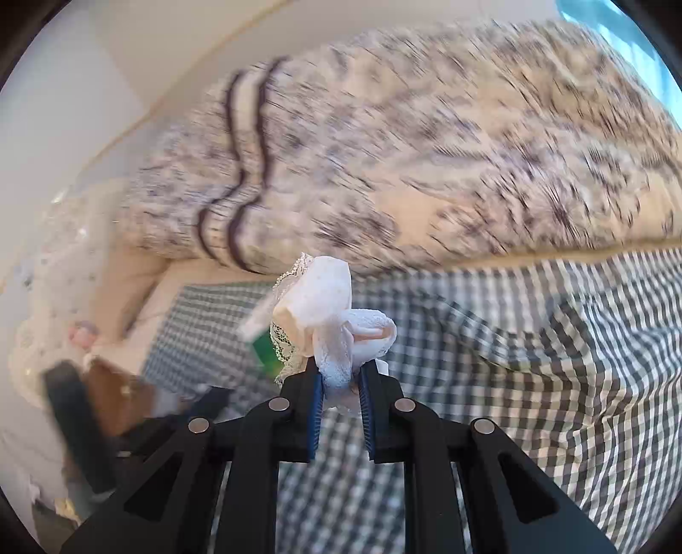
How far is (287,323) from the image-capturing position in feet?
0.360

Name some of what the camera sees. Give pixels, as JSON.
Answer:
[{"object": "white lace cloth", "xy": [328, 315]}]

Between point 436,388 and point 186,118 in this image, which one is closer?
point 436,388

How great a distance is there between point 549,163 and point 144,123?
5.970ft

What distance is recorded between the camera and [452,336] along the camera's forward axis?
25.4 cm

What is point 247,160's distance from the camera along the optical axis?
557mm

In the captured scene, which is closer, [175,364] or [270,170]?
[175,364]

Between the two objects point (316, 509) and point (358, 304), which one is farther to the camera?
point (358, 304)

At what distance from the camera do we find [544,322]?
197 millimetres

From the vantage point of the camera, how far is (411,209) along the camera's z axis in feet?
0.929

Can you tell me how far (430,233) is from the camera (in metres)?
0.278

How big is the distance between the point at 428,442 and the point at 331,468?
0.214 metres

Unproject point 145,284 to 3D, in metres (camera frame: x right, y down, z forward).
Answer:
(-0.632, -0.006, 0.676)

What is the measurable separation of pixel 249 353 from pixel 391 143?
382 mm

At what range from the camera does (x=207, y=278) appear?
1.842ft

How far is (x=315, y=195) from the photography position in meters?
0.382

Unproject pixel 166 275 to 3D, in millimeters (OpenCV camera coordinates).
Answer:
(-552, -33, 700)

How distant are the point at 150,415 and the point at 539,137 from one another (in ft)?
1.917
